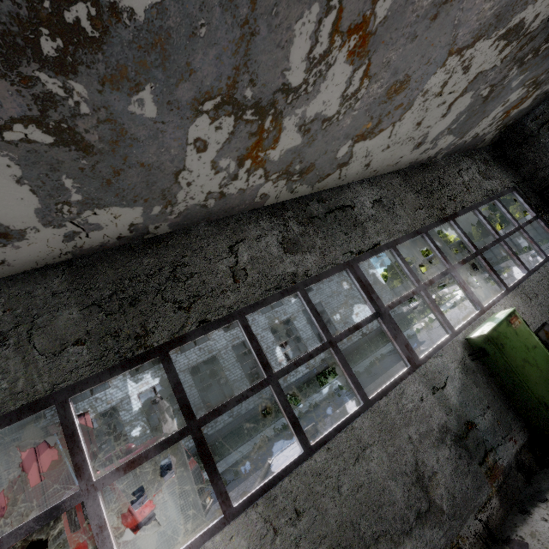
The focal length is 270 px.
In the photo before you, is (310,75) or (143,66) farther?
(310,75)

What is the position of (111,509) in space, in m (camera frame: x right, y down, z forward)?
(-4.66, 6.72, 7.83)

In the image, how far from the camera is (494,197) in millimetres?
8805

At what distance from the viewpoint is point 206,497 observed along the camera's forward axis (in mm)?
8953

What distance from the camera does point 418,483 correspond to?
4383 millimetres

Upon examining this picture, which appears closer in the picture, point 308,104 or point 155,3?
point 155,3

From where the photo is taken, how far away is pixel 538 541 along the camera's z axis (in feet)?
13.2

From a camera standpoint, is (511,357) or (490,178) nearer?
(511,357)

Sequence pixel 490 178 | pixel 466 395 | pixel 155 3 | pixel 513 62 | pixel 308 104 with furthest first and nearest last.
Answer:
pixel 490 178 → pixel 513 62 → pixel 466 395 → pixel 308 104 → pixel 155 3

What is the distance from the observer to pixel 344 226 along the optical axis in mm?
6262

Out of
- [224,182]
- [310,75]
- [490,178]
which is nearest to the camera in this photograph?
[310,75]

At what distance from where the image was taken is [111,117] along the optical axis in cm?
271

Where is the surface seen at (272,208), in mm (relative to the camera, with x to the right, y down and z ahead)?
(-46, -1397, 5844)

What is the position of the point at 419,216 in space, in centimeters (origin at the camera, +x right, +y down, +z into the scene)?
(379, -152, 720)

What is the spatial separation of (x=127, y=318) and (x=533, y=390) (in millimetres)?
7435

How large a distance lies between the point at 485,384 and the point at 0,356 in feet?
26.7

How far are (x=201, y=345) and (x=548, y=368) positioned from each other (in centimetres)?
2524

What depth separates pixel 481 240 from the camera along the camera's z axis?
41.2 m

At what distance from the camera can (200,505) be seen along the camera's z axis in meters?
7.80

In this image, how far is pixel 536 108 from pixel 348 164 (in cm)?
825

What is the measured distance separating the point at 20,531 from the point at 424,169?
35.1 feet

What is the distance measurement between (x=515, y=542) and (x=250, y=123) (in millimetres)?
7277

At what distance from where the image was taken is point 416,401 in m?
4.96
